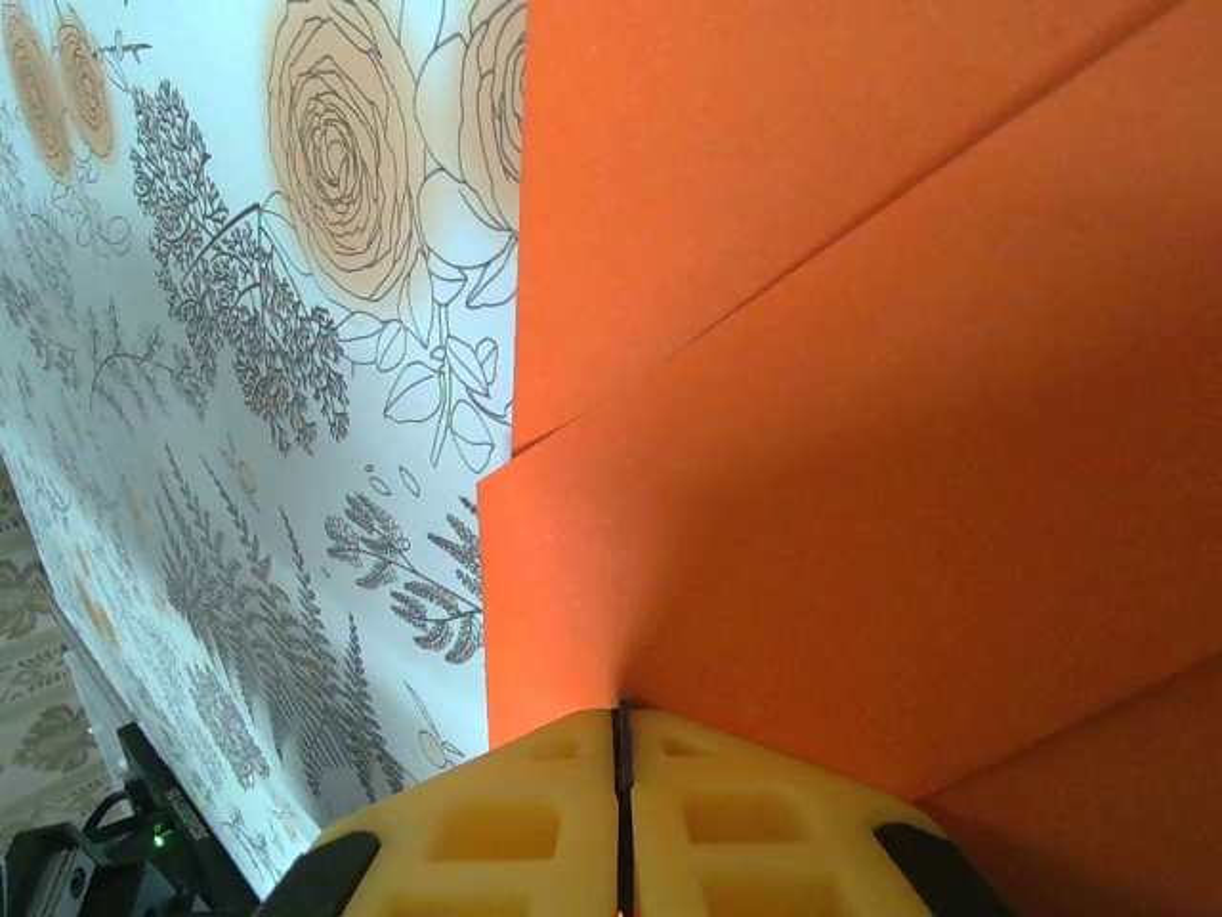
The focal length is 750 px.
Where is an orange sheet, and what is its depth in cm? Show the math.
Pixel: (888, 533)
Endpoints: (791, 276), (1090, 713)
Apparent span = √((1090 - 791)² + (713 - 276)²) = 529 px
True span ≈ 4.0 cm
Distance = focal length · true span / apparent span = 750 · 4.0 / 529 = 5.7 cm
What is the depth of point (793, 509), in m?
0.067
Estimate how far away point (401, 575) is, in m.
0.126
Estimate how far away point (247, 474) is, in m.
0.164
